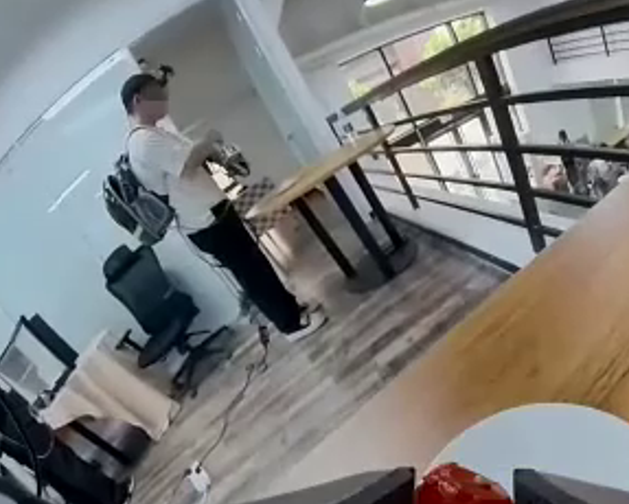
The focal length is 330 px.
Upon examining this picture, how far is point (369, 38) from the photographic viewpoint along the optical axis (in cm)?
473.5

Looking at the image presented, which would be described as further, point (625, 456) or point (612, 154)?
point (612, 154)

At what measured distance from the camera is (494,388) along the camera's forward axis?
0.177 meters

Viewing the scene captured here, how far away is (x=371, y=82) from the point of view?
5.339 metres

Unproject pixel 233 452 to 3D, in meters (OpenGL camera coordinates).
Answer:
(-0.440, -0.892, -1.472)

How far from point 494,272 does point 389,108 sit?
16.324 ft

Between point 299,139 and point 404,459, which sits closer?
point 404,459

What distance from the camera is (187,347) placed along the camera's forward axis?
104.36 inches

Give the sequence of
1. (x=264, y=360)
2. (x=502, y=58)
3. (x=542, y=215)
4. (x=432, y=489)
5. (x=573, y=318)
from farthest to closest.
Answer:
(x=502, y=58), (x=264, y=360), (x=542, y=215), (x=573, y=318), (x=432, y=489)

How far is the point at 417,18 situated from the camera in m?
4.655

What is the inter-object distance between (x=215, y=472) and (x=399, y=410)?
1.621 m

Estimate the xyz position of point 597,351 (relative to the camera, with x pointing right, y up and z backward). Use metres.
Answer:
(0.167, -0.057, -0.144)

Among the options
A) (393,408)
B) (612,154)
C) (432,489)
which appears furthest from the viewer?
(612,154)

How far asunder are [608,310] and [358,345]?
142.5 cm

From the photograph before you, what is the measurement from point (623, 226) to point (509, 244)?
1154mm

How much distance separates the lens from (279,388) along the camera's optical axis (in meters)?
1.629

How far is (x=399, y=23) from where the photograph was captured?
4663 mm

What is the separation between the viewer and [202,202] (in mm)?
1637

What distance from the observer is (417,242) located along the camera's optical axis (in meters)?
2.011

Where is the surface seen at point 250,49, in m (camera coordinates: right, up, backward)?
(-0.582, 1.559, -2.661)

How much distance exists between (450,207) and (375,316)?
2.702 ft

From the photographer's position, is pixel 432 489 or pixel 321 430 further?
pixel 321 430

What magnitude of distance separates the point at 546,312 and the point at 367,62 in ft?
19.346
